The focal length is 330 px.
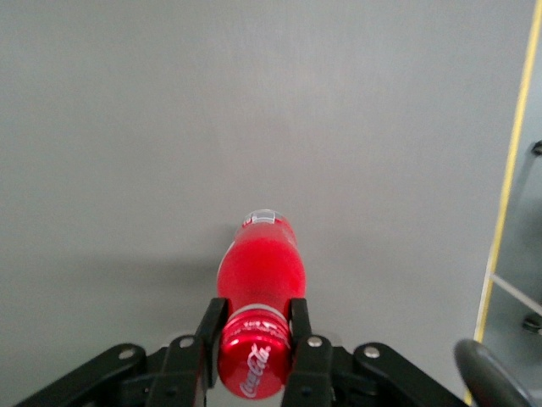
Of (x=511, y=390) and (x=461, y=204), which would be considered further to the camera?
(x=461, y=204)

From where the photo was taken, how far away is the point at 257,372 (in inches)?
4.54

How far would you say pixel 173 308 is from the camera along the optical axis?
40.4 cm

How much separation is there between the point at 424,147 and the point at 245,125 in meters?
0.219

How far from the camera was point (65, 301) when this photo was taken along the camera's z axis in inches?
15.37

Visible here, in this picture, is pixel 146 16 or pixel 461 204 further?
pixel 461 204

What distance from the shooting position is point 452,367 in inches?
17.96

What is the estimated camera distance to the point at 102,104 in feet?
1.188

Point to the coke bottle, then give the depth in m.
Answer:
(258, 271), 0.161 m

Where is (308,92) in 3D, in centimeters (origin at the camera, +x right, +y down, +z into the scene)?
(3.9, -12.9, 37.8)

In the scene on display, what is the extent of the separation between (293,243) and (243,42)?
0.262m

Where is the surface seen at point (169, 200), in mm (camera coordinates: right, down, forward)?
(-123, -4, 384)

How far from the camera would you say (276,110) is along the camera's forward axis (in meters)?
0.379

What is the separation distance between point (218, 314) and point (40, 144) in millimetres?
349

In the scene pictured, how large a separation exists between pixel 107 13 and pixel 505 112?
47.5cm

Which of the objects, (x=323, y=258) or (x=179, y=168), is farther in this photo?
(x=323, y=258)

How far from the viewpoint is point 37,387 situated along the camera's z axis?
40.6 centimetres

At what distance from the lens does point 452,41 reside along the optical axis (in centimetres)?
37.8
